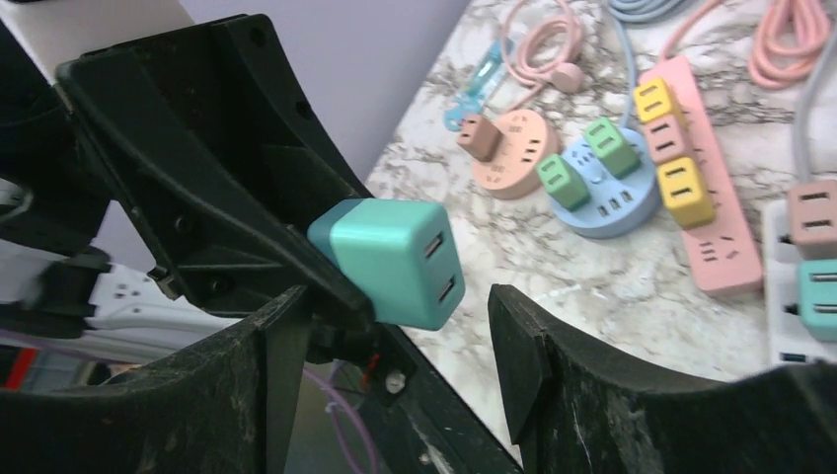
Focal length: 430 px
fingertips → the plug located at x=811, y=197:
27.1 cm.
finger-to-teal adapter located at x=382, y=237 gap:
2.8 cm.
